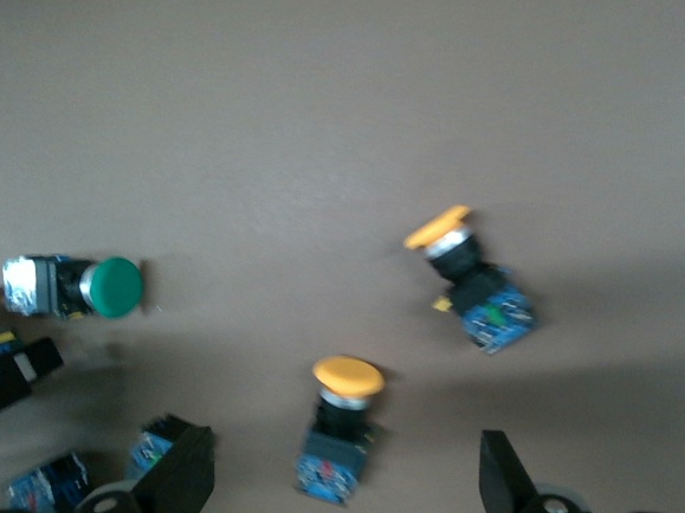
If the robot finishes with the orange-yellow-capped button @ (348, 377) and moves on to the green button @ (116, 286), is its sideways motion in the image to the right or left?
left
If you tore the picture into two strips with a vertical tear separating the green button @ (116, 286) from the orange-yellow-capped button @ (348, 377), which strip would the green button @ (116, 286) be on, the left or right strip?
left
